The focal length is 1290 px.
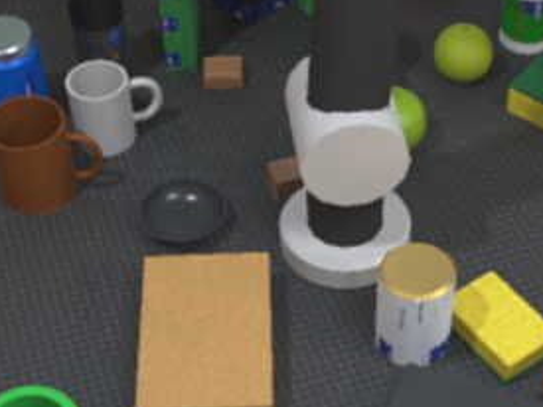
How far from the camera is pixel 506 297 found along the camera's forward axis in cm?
129.3

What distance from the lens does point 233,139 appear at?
1520 millimetres

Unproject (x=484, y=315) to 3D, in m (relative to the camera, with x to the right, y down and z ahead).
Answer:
(0.213, 0.111, 1.277)

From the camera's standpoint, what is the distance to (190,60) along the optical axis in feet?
5.243

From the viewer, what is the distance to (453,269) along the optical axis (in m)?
1.221

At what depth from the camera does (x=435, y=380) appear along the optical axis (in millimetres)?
1224

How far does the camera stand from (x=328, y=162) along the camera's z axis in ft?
4.045

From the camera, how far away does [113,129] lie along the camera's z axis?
58.37 inches

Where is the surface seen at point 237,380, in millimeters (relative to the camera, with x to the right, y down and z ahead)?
(-32, 167, 1217)

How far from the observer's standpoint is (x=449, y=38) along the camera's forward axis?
1542 mm

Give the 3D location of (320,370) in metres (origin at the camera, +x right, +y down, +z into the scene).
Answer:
(0.049, 0.166, 1.278)

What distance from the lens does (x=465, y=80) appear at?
155.5 cm
